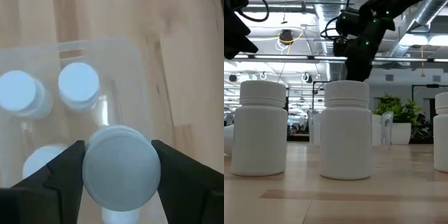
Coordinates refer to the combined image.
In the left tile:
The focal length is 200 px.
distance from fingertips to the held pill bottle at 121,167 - 0.02 meters
